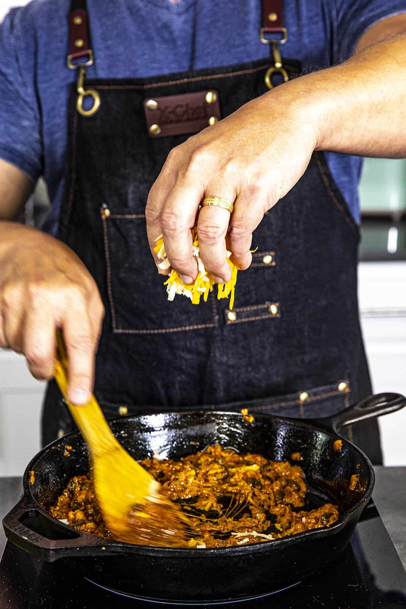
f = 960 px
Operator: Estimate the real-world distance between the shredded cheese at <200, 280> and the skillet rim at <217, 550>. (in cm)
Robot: 23.9 centimeters
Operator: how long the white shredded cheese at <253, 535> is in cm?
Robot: 3.5 centimeters
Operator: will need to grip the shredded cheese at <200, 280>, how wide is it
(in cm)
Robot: 8.0 centimeters
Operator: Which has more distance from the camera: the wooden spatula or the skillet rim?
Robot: the wooden spatula
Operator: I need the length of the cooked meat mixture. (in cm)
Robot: 25.3 centimeters
